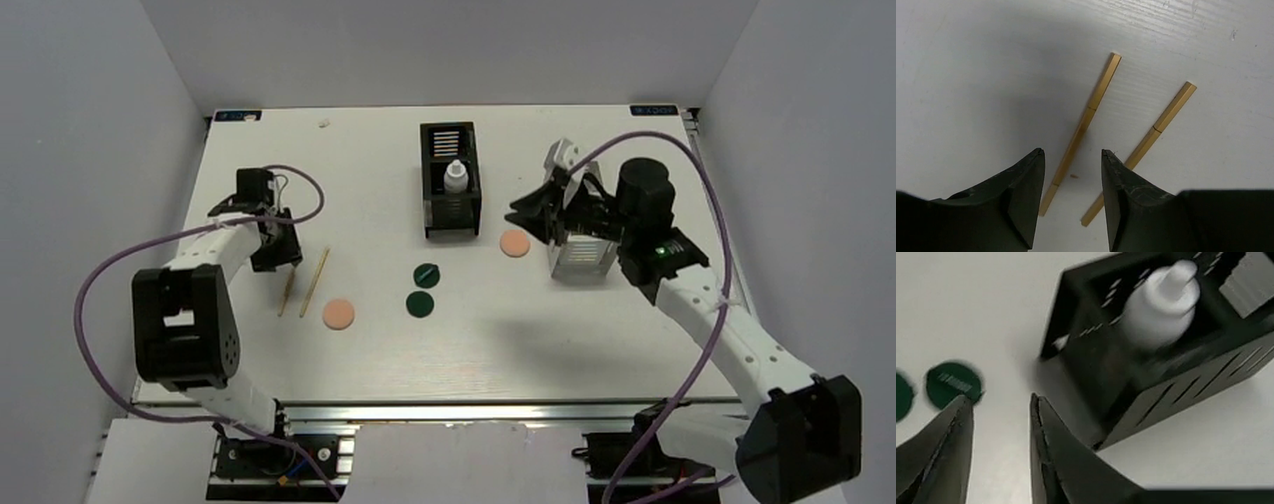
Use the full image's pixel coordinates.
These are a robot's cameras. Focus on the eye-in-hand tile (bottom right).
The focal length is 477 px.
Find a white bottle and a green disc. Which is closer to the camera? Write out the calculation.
White bottle: at (1160, 304), depth ≈ 30.7 cm
Green disc: at (954, 383), depth ≈ 42.8 cm
Depths: 30.7 < 42.8
Answer: white bottle
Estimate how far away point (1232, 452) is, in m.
0.43
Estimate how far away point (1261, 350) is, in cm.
38.6
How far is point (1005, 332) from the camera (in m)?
0.47
